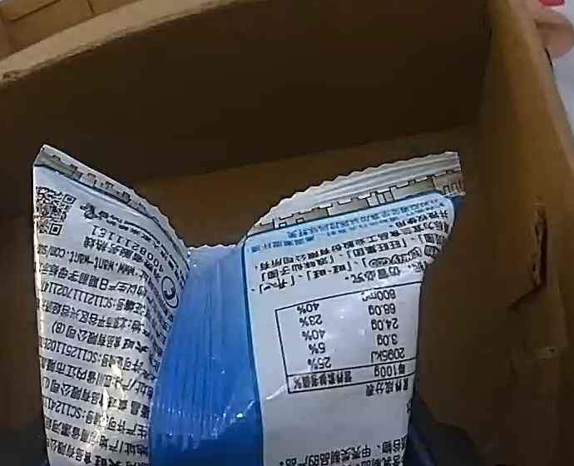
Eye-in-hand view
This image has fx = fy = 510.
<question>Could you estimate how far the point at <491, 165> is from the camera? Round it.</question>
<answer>18 cm</answer>
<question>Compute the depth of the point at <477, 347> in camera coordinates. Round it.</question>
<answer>18 cm</answer>
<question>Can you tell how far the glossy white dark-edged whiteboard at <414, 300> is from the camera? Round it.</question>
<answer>no glossy white dark-edged whiteboard visible</answer>
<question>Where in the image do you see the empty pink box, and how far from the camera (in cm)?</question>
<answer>not in the image</answer>
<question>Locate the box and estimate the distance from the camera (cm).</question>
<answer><212, 86>, 17 cm</answer>
